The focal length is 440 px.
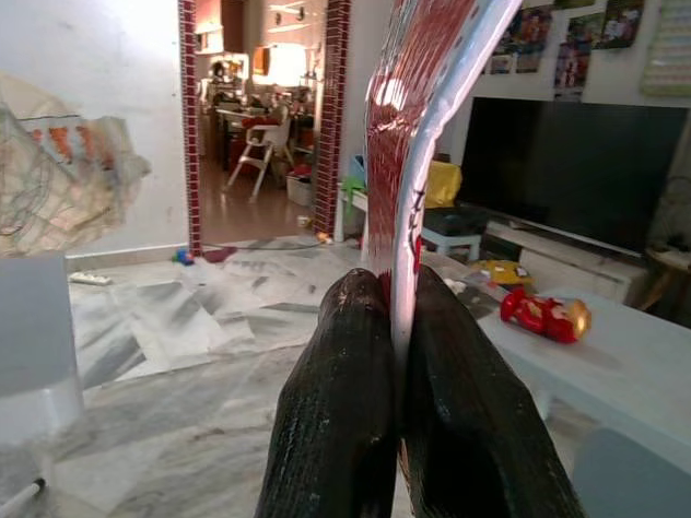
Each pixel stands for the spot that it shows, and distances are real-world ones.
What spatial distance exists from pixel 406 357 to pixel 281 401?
2.0 cm

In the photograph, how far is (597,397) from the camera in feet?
2.802

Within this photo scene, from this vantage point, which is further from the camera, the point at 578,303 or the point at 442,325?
the point at 578,303

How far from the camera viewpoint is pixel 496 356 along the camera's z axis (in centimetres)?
6.6

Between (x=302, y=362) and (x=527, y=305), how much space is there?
3.503 ft

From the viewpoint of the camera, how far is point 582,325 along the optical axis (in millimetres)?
976

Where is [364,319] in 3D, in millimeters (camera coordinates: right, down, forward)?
(3, 10, 70)

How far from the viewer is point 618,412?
835 millimetres

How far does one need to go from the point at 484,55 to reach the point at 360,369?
4.7cm

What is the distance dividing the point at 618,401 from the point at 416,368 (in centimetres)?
97.2

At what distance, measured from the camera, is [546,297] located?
1161 millimetres

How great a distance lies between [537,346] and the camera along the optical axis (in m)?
0.987

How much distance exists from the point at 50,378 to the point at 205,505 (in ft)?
2.751

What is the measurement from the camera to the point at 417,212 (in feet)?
0.209

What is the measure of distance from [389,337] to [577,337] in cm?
106.1

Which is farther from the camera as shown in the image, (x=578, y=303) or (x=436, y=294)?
(x=578, y=303)

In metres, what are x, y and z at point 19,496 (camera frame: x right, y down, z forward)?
(-0.734, 0.535, 1.012)

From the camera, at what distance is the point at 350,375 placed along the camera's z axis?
61 millimetres

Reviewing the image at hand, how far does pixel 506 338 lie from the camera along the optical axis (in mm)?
1012

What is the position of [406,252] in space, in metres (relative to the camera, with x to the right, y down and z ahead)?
(0.009, -0.001, 0.066)
